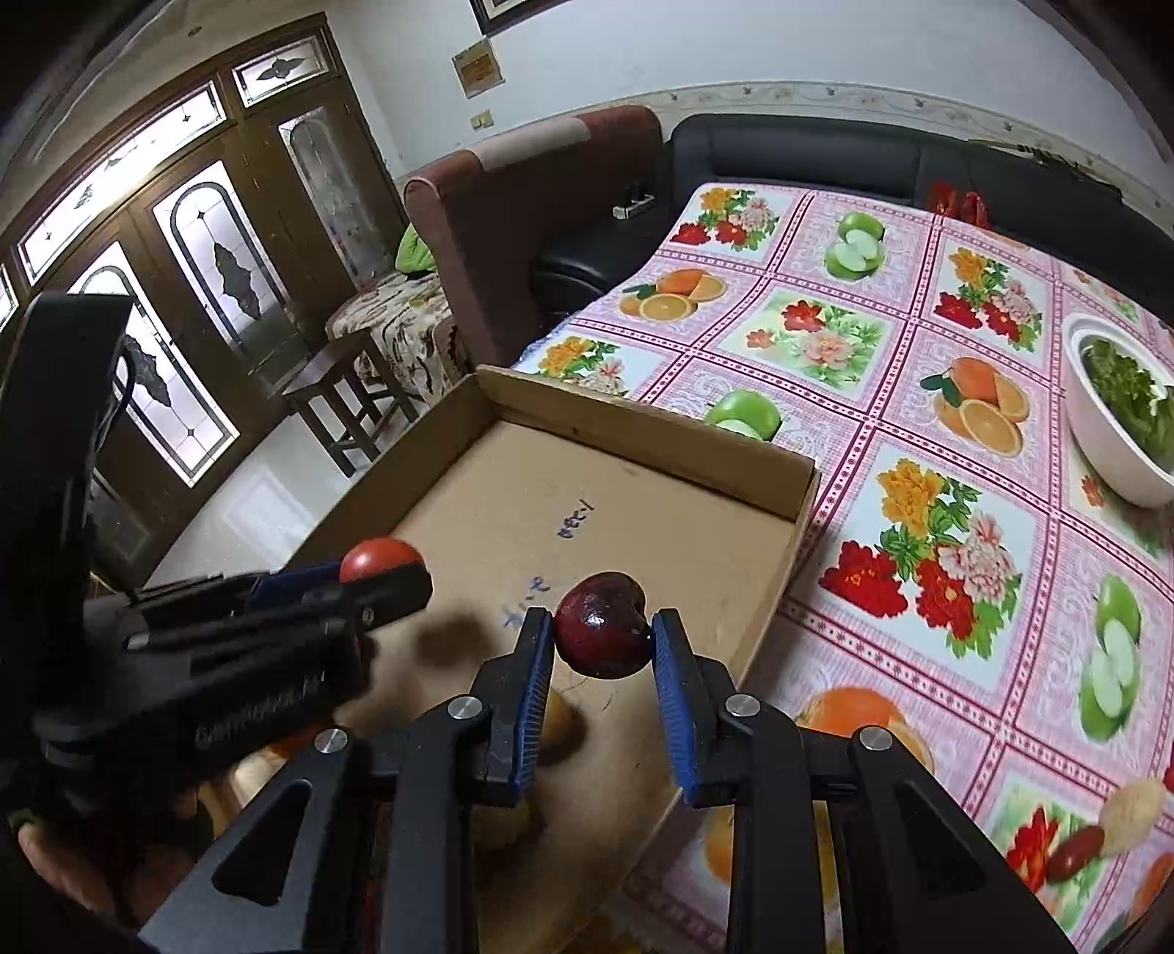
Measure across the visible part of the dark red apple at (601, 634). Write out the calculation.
Actual size ≈ 2.9 cm
Endpoints: (592, 575), (609, 678)
Size in the image = √((609 - 592)² + (678 - 575)²) = 104 px
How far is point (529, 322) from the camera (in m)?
1.29
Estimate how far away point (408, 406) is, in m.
1.75
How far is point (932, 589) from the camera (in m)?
0.15
